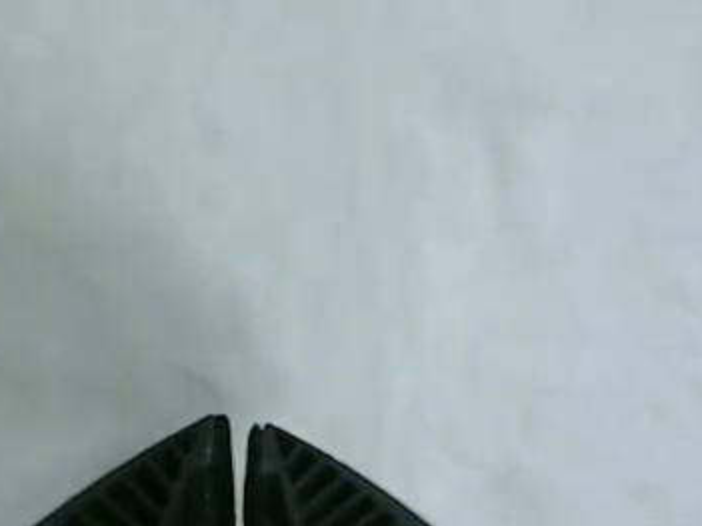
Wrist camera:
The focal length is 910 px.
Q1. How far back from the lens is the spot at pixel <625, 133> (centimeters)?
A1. 14.6 centimeters

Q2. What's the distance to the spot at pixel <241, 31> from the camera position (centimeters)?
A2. 13.1 centimeters

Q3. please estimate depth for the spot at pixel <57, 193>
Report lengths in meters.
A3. 0.128 meters

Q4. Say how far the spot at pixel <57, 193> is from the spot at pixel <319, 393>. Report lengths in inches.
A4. 2.0 inches

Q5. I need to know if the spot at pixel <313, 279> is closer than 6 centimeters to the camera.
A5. No

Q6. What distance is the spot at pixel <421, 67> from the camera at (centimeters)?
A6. 13.7 centimeters

